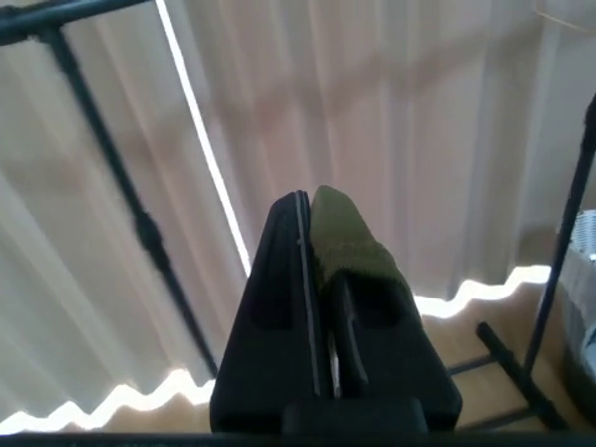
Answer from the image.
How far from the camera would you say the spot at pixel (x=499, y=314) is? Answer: 1275 mm
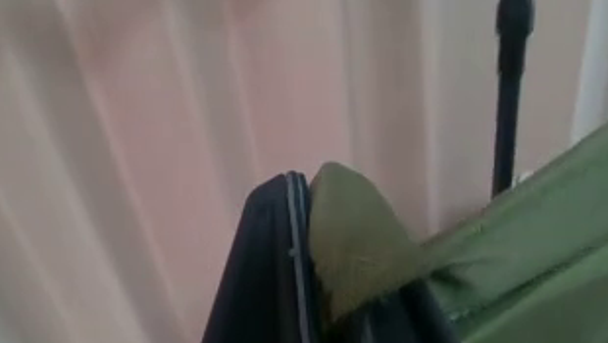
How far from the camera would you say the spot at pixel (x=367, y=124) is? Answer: 1004 mm
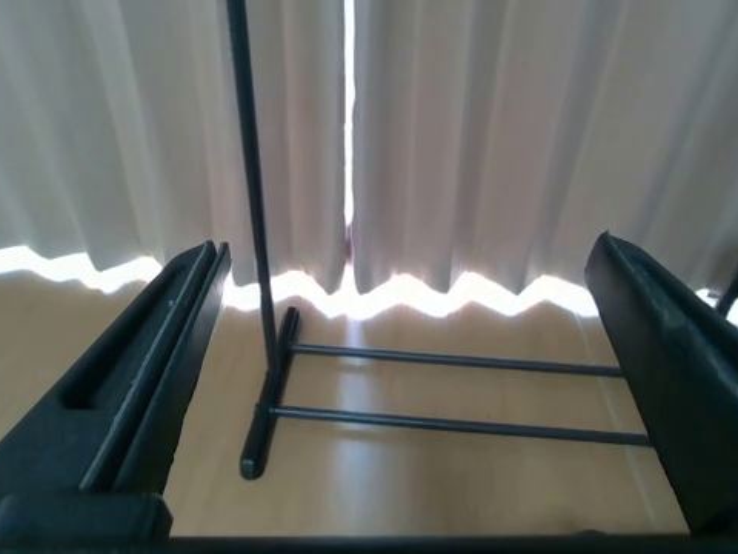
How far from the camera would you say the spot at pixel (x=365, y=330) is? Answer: 1118 mm
